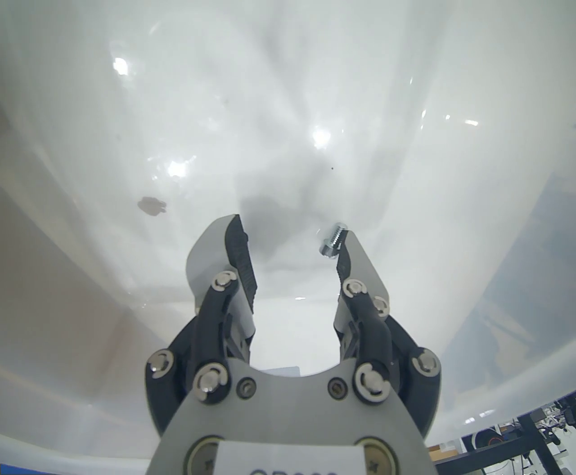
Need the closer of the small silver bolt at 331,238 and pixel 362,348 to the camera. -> Pixel 362,348
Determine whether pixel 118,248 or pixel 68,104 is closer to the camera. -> Pixel 68,104
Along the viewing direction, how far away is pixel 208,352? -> About 2.6 in
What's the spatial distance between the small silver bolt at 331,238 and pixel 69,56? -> About 6.1 in
